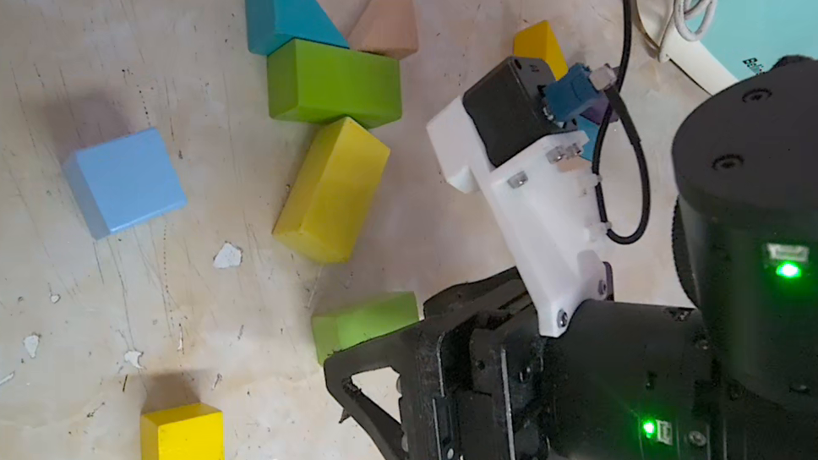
A vertical partition drawn in the image halfway between the light green block at (325,82) and the pale blue cube at (122,174) splits the picture in two. Which part holds the light green block at (325,82): left or right?
Answer: Right
If this photo were flipped upside down, would the pale blue cube at (122,174) appear below the light green block at (325,82)?
Answer: No
In the camera image, which one lacks the other on its left side: the pale blue cube at (122,174) or the yellow rectangular wooden block at (331,195)?
Answer: The pale blue cube
